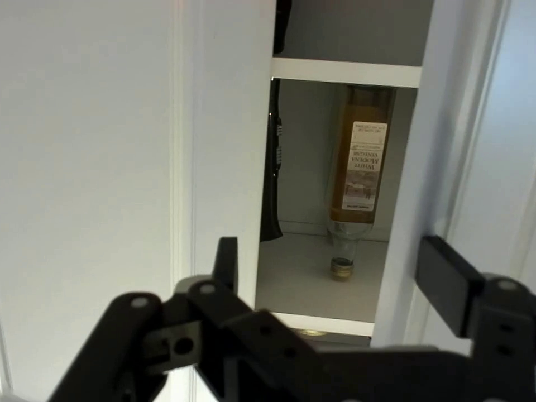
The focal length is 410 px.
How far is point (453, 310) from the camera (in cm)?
13.5
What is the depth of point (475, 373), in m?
0.077
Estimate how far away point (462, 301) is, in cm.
13.0
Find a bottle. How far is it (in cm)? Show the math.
Position in the image: (360, 147)
Opposite edges: (333, 178), (379, 186)
Apparent size = sqrt((379 - 333)**2 + (186 - 178)**2) = 47 px
Physical size ~ 5.7 cm
Depth = focal length * physical size / apparent size = 410 * 5.7 / 47 = 49.7 cm
